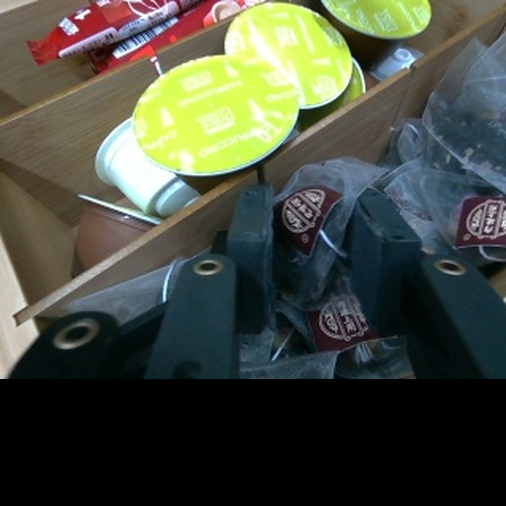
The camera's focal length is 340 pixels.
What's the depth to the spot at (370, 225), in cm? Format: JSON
{"result_cm": 7.2}
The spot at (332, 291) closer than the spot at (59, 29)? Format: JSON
{"result": true}
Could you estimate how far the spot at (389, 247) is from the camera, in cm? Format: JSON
{"result_cm": 6.5}
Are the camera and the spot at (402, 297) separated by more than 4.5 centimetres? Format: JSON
{"result": true}
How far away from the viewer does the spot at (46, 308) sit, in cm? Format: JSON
{"result_cm": 8.6}
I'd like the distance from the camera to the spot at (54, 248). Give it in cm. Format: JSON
{"result_cm": 12.9}
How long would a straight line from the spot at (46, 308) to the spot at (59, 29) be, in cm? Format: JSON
{"result_cm": 11.7}
